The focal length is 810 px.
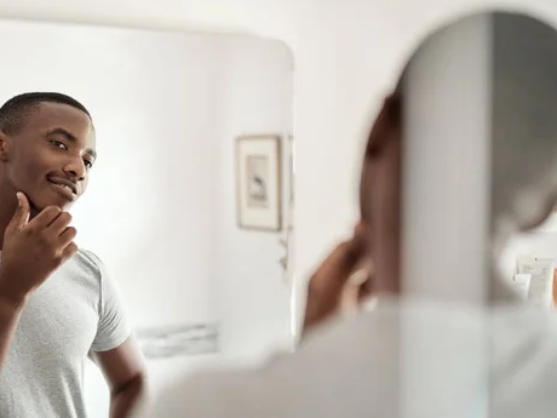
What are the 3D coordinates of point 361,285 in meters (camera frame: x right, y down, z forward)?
(0.10, 0.09, 1.00)

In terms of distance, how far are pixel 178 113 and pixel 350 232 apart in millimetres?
265

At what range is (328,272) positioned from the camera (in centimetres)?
106

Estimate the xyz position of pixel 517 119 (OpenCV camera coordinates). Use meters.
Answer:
(0.31, -0.11, 1.04)

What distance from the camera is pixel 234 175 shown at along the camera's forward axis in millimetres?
1021

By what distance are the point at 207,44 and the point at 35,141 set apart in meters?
0.25

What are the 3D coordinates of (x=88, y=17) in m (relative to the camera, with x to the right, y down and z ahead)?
(-0.23, -0.24, 0.99)

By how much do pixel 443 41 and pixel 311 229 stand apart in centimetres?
32

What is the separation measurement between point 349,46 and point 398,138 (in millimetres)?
163

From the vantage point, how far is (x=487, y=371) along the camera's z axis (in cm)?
104

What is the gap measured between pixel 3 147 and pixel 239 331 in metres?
0.37

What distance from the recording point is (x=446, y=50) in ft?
3.60

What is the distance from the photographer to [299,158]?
1.09 meters

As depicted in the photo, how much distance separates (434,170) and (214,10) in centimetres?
35

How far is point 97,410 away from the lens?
3.18 ft

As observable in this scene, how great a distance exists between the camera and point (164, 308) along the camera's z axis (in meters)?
1.00

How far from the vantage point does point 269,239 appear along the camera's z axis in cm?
106

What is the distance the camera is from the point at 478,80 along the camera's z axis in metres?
1.04
